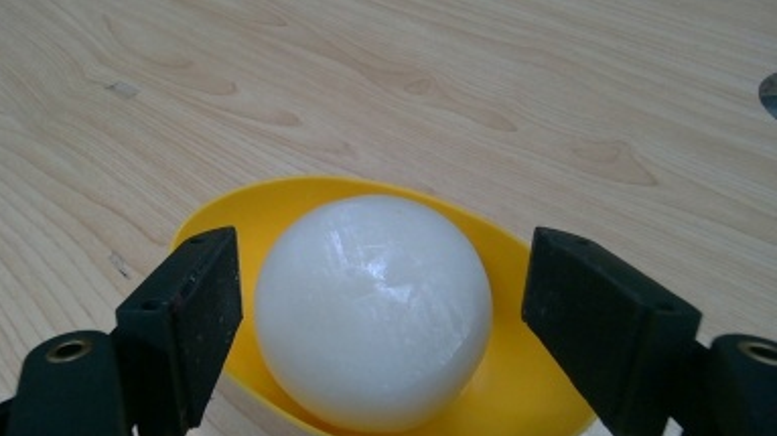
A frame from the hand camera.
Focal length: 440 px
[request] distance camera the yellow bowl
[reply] About 11.9 cm
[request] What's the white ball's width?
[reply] About 6.1 cm
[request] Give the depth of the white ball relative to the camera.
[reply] About 11.1 cm
